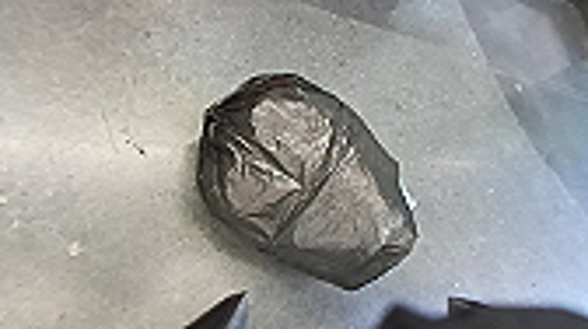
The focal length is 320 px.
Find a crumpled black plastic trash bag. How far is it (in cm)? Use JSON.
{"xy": [306, 180], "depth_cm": 44.8}
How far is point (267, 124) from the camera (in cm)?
43.8
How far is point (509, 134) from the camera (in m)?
1.190
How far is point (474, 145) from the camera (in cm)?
105.9
